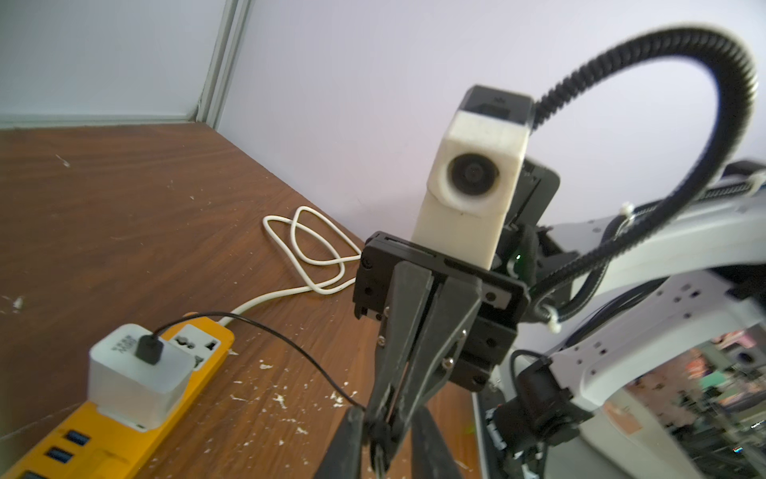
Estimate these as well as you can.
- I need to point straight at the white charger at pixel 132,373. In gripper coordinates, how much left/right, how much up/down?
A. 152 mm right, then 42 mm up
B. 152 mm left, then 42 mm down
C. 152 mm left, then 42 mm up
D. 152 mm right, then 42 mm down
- B. 152 mm left, then 42 mm down
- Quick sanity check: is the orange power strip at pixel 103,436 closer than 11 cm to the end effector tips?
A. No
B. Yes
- A. No
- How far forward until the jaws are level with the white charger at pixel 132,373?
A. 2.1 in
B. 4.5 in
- A. 2.1 in
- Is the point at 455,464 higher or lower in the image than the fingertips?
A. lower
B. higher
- A. lower
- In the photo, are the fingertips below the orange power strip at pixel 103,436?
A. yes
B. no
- B. no
